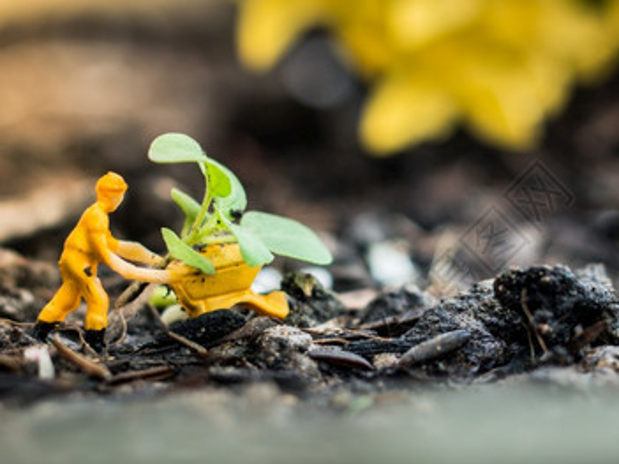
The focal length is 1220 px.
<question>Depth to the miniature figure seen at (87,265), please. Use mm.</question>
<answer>About 147 mm</answer>
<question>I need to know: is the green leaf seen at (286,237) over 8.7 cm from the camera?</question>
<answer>Yep</answer>
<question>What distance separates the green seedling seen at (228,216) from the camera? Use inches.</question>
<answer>About 6 in</answer>
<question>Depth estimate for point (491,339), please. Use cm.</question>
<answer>About 15 cm</answer>
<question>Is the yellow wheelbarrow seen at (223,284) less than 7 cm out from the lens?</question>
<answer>Nope</answer>
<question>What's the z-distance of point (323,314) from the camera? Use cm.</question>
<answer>About 17 cm</answer>
